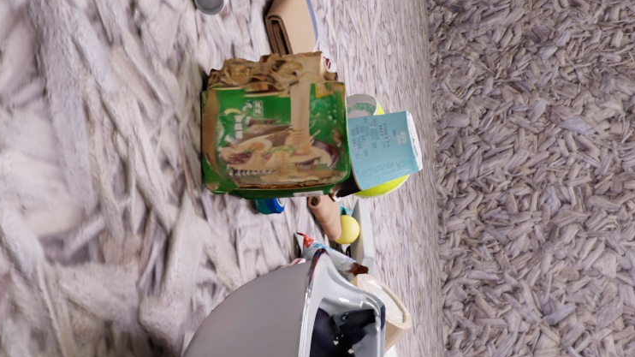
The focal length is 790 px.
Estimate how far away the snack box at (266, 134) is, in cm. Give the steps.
Edge pixels: (200, 128), (346, 128)
Physical size ≈ 12.6 cm
Size in the image = 346 - 200 = 146 px
Distance from the camera = focal length × physical size / size in the image = 790 × 12.6 / 146 = 68.2 cm
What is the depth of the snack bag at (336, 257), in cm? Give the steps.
Edge pixels: (294, 234), (368, 271)
Physical size ≈ 9.3 cm
Size in the image = √((368 - 294)² + (271 - 234)²) = 83 px
Distance from the camera = focal length × physical size / size in the image = 790 × 9.3 / 83 = 88.5 cm
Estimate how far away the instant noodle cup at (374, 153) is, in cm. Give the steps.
Edge pixels: (409, 112), (338, 196)
Physical size ≈ 14.2 cm
Size in the image = √((409 - 338)² + (196 - 112)²) = 110 px
Distance from the camera = focal length × physical size / size in the image = 790 × 14.2 / 110 = 102.0 cm
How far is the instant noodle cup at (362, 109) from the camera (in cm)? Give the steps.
Edge pixels: (369, 95), (377, 196)
Physical size ≈ 14.9 cm
Size in the image = √((377 - 369)² + (196 - 95)²) = 101 px
Distance from the camera = focal length × physical size / size in the image = 790 × 14.9 / 101 = 116.5 cm
